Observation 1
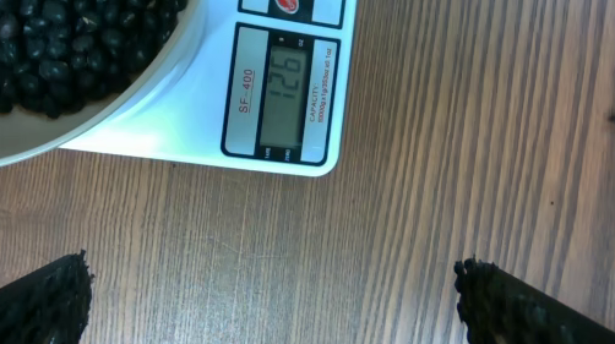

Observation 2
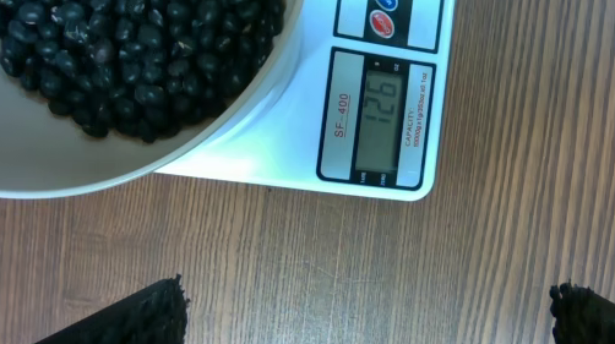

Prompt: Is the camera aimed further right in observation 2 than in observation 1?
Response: no

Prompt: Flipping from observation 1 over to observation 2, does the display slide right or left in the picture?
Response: right

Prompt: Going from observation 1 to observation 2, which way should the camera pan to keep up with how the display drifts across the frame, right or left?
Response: right

